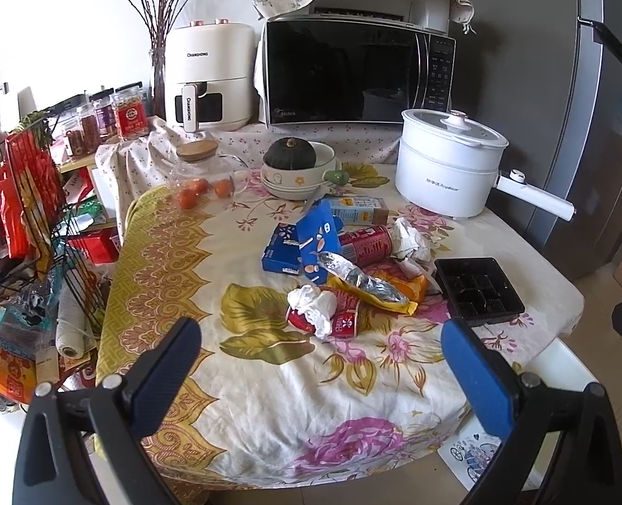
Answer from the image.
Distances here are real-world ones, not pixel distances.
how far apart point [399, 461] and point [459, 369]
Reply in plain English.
Straight line: 0.358 metres.
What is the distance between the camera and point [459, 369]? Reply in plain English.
0.092 metres.
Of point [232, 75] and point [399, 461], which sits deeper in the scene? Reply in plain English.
Point [232, 75], by depth.
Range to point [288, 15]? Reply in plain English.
The depth is 0.424 metres.
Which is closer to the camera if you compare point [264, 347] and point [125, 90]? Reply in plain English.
Point [264, 347] is closest.
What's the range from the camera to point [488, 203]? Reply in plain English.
Maybe 0.711 metres.
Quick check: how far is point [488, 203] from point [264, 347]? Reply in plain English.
Somewhere around 0.740 metres.
